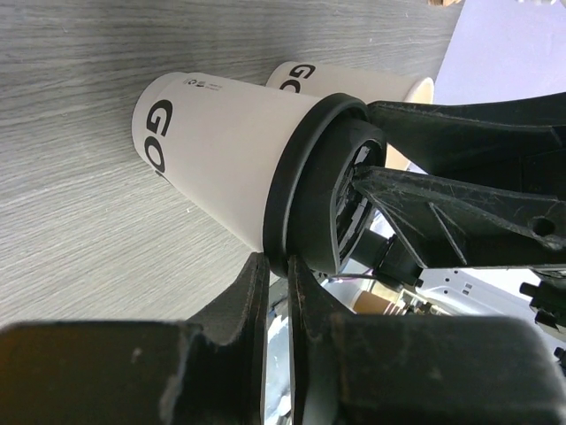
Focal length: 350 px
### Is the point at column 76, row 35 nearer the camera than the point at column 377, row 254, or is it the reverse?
point at column 76, row 35

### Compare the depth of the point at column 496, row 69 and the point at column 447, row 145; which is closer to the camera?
point at column 447, row 145

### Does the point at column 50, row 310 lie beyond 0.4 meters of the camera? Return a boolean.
False

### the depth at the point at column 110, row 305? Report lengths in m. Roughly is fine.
0.24

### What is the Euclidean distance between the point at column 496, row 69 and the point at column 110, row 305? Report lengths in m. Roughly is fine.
0.75

